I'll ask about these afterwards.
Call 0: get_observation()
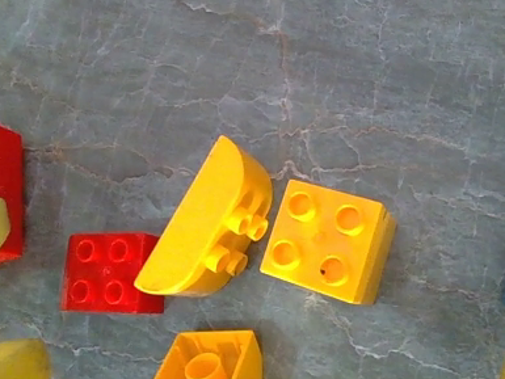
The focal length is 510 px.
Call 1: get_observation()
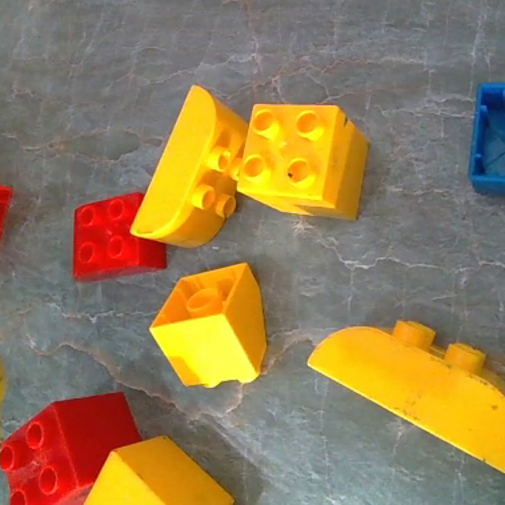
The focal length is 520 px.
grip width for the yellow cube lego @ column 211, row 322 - 4 centimeters
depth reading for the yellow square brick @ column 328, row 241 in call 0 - 16 centimeters
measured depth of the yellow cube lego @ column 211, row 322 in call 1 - 18 centimeters
